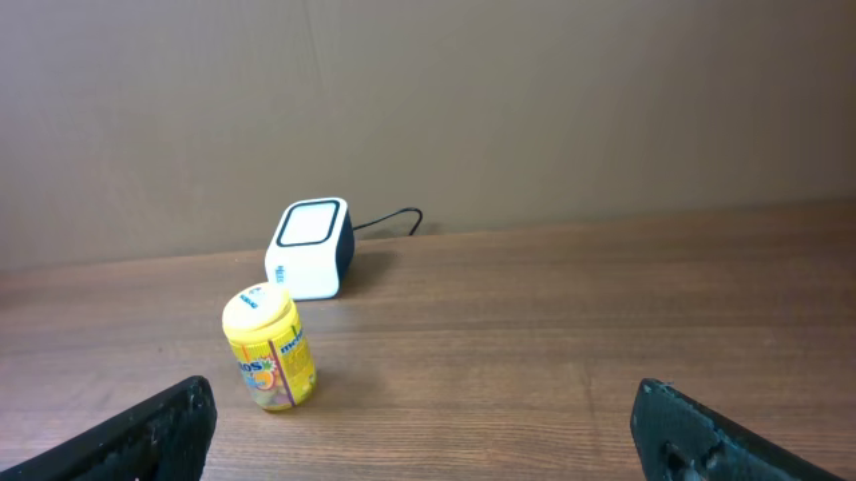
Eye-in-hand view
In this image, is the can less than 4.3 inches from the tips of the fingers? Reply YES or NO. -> NO
